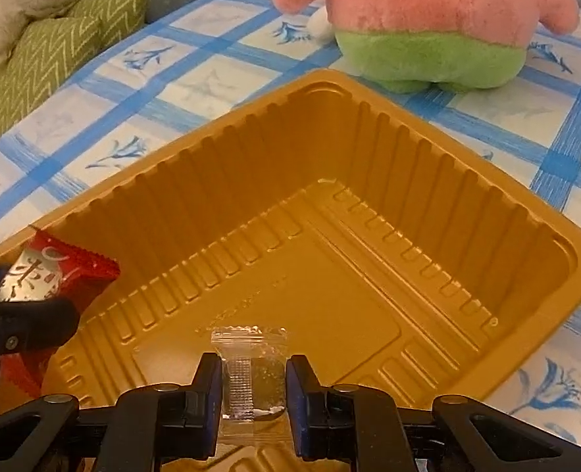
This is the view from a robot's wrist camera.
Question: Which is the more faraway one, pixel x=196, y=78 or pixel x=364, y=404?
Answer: pixel x=196, y=78

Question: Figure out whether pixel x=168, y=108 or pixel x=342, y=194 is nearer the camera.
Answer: pixel x=342, y=194

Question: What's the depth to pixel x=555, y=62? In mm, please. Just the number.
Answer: 408

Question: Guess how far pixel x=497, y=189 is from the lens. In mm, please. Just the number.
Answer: 227

